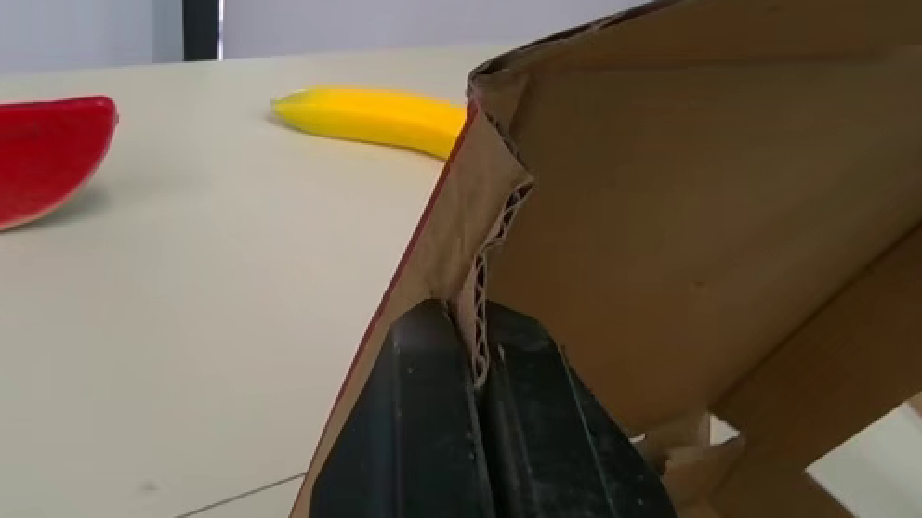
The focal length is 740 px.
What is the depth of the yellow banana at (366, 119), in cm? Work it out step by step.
True span ≈ 3.5 cm
Opposite edges: (362, 139), (372, 90)
Apparent span = √((372 − 362)² + (139 − 90)²) = 50 px
Distance from the camera = focal length × true span / apparent span = 740 × 3.5 / 50 = 51.8 cm
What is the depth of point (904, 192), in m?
0.198
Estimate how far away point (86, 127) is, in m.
0.355
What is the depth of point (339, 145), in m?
0.500
